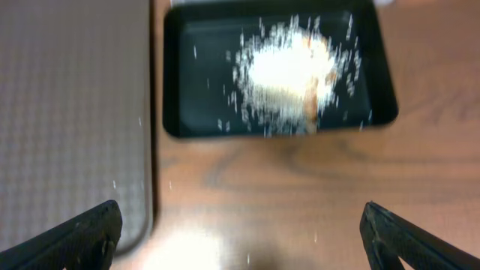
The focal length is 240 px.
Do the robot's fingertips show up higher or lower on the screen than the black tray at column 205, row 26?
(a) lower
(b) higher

(a) lower

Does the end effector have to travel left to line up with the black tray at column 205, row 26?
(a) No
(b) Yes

(b) Yes

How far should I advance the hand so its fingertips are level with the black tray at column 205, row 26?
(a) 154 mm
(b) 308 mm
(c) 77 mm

(b) 308 mm

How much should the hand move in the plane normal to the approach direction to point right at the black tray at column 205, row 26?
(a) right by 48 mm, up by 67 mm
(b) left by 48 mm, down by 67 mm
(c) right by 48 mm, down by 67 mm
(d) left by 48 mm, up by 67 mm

(d) left by 48 mm, up by 67 mm

